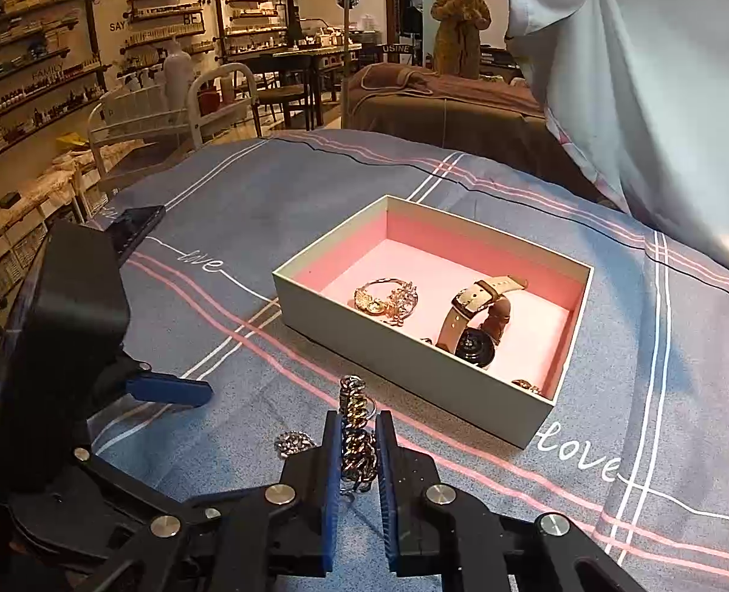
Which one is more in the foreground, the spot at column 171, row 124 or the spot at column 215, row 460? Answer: spot at column 215, row 460
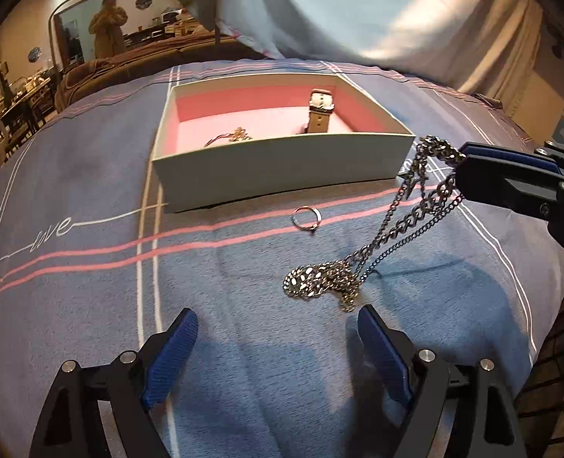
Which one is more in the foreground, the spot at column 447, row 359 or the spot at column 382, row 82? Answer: spot at column 447, row 359
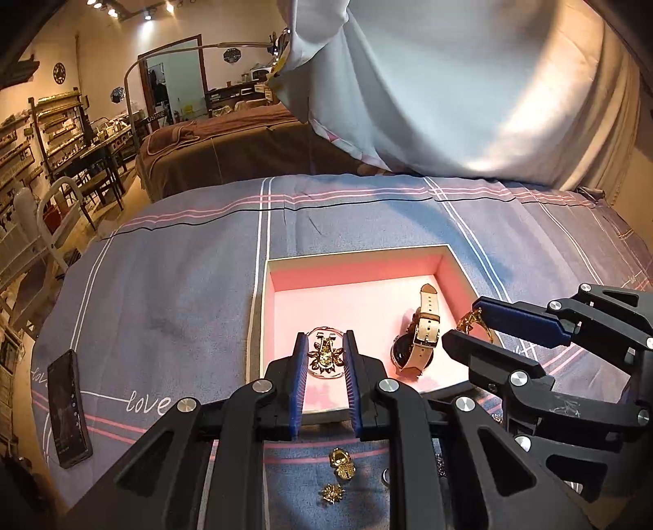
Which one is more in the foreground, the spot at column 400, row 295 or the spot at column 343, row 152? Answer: spot at column 400, row 295
